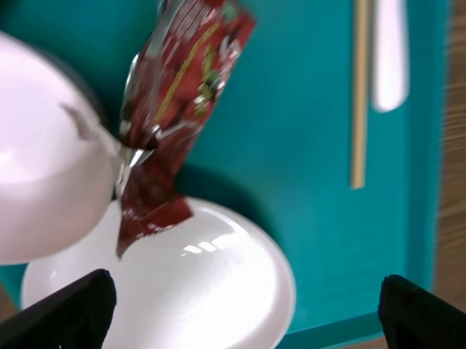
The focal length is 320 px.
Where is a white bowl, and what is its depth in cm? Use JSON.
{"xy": [203, 275], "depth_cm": 23.9}
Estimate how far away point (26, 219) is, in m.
0.182
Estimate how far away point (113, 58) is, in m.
0.174
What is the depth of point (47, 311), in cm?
6.6
